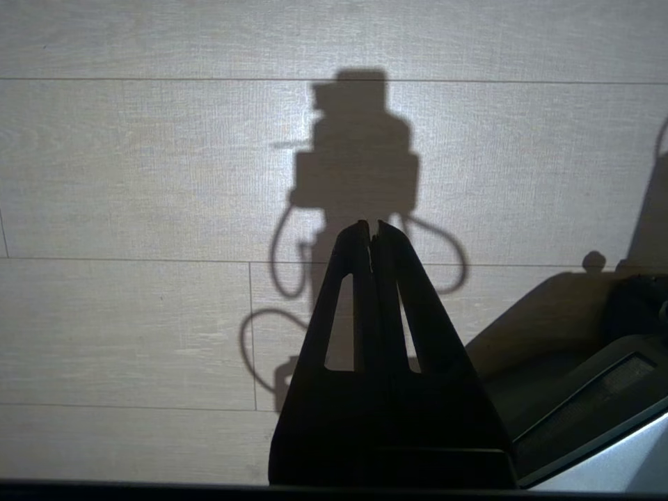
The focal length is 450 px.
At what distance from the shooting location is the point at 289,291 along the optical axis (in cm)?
52.8

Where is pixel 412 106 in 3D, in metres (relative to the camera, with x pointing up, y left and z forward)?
(0.151, -0.081, 0.475)

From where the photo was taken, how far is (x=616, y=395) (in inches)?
12.68

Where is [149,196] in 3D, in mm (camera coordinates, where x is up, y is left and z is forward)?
(60, 205, 503)

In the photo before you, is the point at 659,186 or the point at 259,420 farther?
the point at 259,420

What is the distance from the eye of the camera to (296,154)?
489 millimetres

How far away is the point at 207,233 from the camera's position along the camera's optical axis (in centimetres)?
51.3

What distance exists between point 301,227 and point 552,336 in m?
0.32

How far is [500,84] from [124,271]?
463 millimetres

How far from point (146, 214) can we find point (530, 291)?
44.7 centimetres

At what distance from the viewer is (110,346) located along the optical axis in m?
0.55

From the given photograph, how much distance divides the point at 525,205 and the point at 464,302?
0.13 metres

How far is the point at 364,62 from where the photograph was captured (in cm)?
46.5

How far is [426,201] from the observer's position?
0.50 meters

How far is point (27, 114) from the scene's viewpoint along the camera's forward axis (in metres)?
0.48

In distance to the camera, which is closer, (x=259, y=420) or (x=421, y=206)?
(x=421, y=206)

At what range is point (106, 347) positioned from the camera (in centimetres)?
55.4

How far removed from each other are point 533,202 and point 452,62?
17.2 cm

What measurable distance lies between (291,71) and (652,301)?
16.71 inches

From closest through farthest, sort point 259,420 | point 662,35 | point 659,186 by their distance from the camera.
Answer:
point 662,35
point 659,186
point 259,420

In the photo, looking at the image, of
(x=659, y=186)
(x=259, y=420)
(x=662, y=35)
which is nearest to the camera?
(x=662, y=35)

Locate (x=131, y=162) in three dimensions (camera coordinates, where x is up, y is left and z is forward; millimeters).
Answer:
(96, 222, 494)

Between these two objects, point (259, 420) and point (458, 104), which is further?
point (259, 420)
